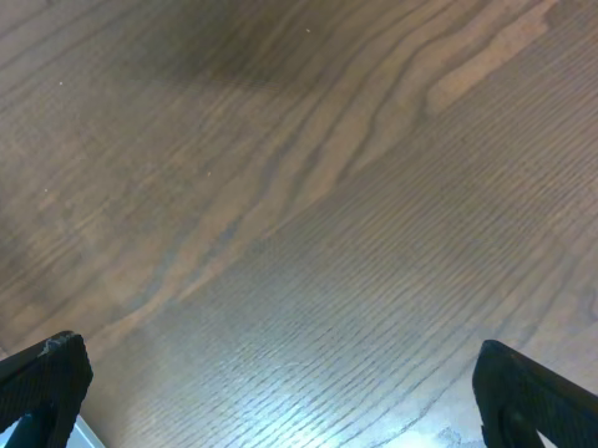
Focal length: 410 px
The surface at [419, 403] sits 11.3 inches from the camera.
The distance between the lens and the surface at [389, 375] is 11.3 inches.
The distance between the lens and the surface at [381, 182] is 11.3 inches.
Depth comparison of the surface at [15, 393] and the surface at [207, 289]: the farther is the surface at [207, 289].
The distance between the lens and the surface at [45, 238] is 11.2 inches.
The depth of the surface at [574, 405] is 2.6 inches.
